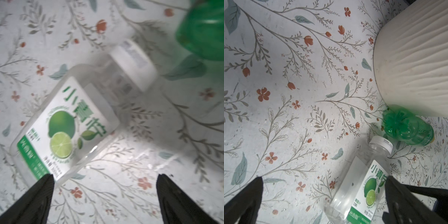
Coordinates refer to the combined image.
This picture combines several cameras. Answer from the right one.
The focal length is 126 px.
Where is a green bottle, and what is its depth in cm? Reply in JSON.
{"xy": [409, 128], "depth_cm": 24.3}
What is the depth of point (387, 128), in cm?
26.9
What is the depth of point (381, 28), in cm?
28.9
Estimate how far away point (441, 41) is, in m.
0.171
